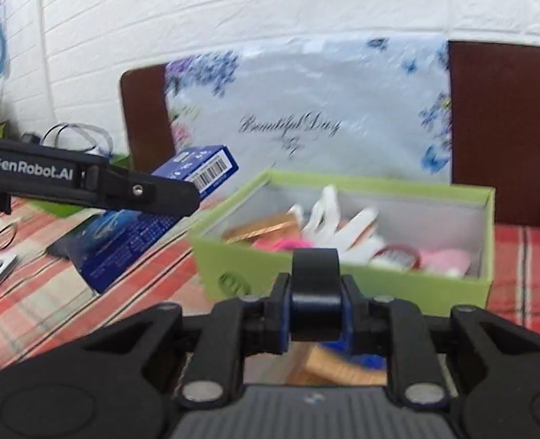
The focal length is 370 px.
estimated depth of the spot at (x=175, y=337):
3.4in.
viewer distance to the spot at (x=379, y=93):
18.5in.
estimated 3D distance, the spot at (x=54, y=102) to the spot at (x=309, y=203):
34.9in.
